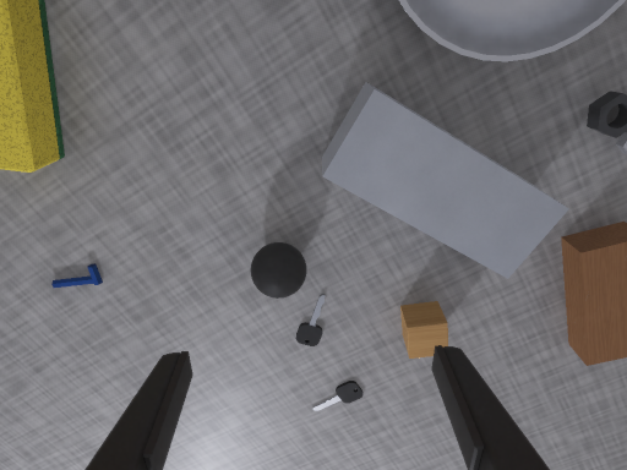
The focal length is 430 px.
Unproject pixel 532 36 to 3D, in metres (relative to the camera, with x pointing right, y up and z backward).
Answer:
(0.129, 0.118, -0.252)

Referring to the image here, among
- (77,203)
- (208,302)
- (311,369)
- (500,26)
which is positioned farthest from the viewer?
(311,369)

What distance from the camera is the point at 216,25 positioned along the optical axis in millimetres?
275

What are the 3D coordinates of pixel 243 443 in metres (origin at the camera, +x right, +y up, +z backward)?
(-0.072, -0.214, -0.435)

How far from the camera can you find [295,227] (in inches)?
13.13

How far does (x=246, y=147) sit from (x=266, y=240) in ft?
0.247

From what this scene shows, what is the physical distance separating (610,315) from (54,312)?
0.459m

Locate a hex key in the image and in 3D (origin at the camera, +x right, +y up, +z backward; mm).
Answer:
(81,280), at (-190, -38, -349)

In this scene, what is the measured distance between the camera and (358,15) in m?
0.272

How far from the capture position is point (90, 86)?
291mm

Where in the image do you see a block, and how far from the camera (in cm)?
(437, 182), 26.7 cm

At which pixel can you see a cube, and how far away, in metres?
[424,328], 0.334 metres

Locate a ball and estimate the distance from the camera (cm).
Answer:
[278,269], 30.4 cm

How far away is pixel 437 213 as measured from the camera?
27.5 cm

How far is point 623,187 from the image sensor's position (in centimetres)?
31.7

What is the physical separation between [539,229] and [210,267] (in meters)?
0.246

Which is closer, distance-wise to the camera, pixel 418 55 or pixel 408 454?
pixel 418 55

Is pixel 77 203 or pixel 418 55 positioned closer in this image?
pixel 418 55

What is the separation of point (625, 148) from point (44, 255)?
446mm

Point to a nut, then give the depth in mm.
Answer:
[601, 110], 281 mm

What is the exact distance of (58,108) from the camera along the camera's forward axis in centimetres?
29.6

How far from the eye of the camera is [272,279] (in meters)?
0.305
